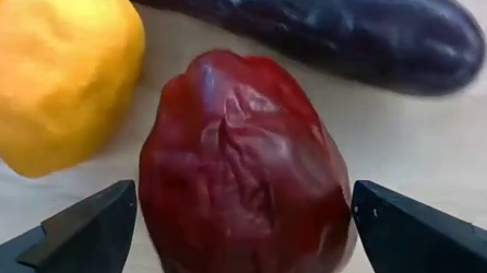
In the direction the fingers point, how far is the fruit at (57, 56) ahead of the jaws?
23 millimeters.

In the direction the fingers point, how far is the dark purple eggplant ahead of the jaws?
38 millimeters.

Side offset from my fingertips to the fruit at (57, 56)?
63 millimeters to the left.

up or down in the cam view to aim at the fruit at (57, 56)
Up.

